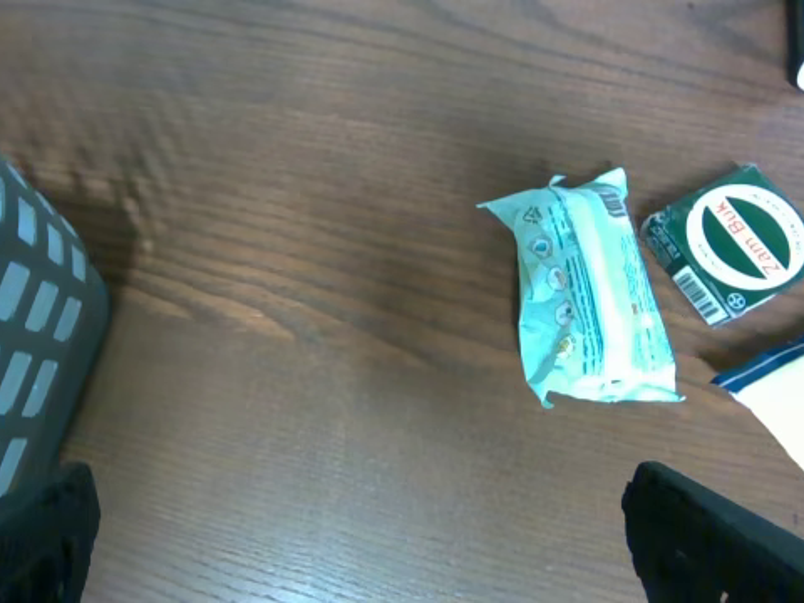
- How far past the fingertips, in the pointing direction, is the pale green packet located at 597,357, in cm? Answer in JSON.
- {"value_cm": 14}
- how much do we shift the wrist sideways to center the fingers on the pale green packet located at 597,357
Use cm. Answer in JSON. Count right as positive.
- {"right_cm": 11}
